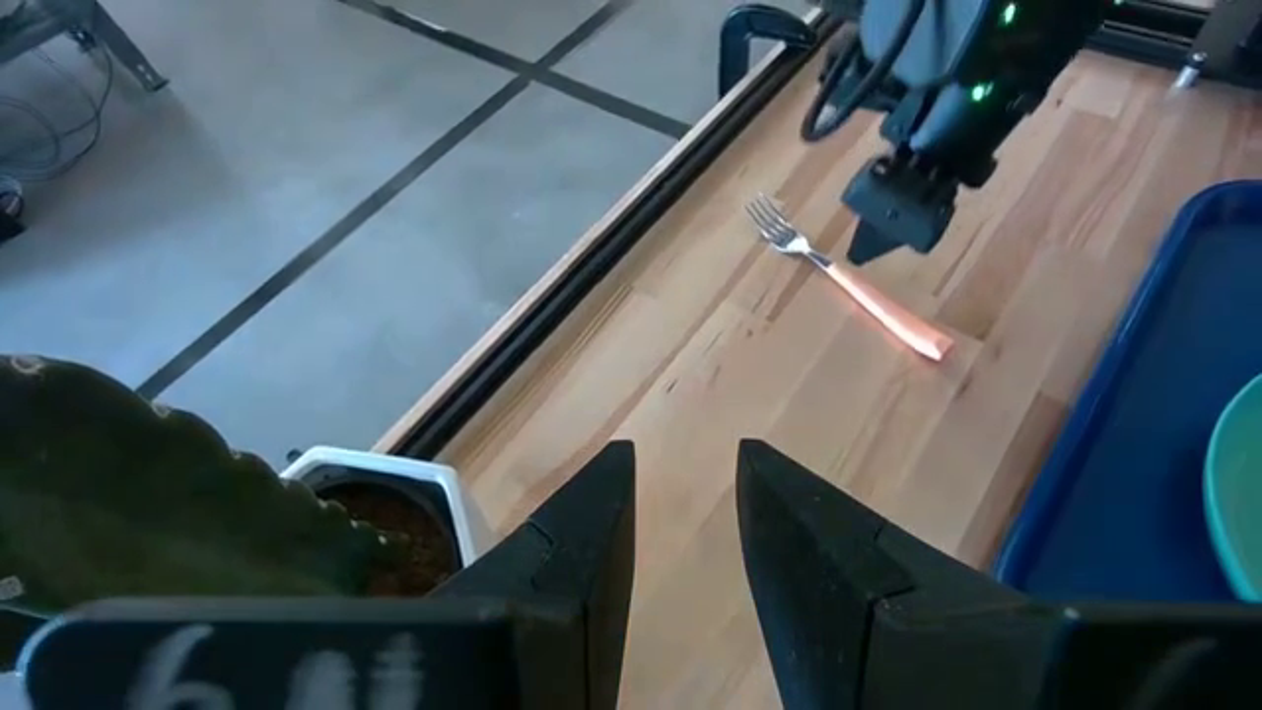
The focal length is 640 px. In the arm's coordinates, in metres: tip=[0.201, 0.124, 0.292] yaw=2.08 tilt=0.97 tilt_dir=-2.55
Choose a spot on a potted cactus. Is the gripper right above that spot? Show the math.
Potted cactus: pixel (146, 513)
Where the gripper would land: (724, 708)
Offset right in the image ~ -0.144 m
Offset up in the image ~ 0.015 m
Image right, in the arm's axes = (cos(yaw), sin(yaw)) = (cos(2.08), sin(2.08)) = (-0.487, 0.873)
Image up, in the arm's axes = (-sin(yaw), cos(yaw)) = (-0.873, -0.487)
Move = offset right * image right + offset up * image up = -0.144 * (-0.487, 0.873) + 0.015 * (-0.873, -0.487) = (0.057, -0.133) m
Target = tip + move = (0.201, 0.124) + (0.057, -0.133) = (0.258, -0.009) m
Length of the move = sqrt(0.057**2 + (-0.133)**2) = 0.145 m
Lined up (within 0.02 m)? 0.145 >= 0.02, so no
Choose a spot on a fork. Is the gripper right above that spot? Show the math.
Fork: pixel (904, 324)
Where the gripper would land: (724, 708)
Offset right in the image ~ 0.153 m
Offset up in the image ~ 0.248 m
Image right, in the arm's axes = (cos(yaw), sin(yaw)) = (cos(2.08), sin(2.08)) = (-0.487, 0.873)
Image up, in the arm's axes = (-sin(yaw), cos(yaw)) = (-0.873, -0.487)
Move = offset right * image right + offset up * image up = 0.153 * (-0.487, 0.873) + 0.248 * (-0.873, -0.487) = (-0.291, 0.013) m
Target = tip + move = (0.201, 0.124) + (-0.291, 0.013) = (-0.090, 0.137) m
Length of the move = sqrt((-0.291)**2 + 0.013**2) = 0.291 m
Lined up (within 0.02 m)? 0.291 >= 0.02, so no
